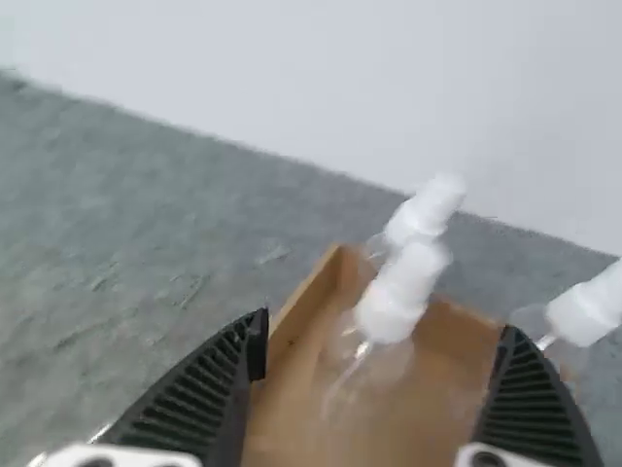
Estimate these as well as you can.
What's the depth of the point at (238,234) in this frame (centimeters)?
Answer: 40.5 cm
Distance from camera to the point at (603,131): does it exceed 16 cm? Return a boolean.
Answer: True
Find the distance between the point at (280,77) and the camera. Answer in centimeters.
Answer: 44.9 cm
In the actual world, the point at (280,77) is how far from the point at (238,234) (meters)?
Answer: 0.170 m
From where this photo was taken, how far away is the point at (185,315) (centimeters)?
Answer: 34.1 cm
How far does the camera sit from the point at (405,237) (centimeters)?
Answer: 25.4 cm
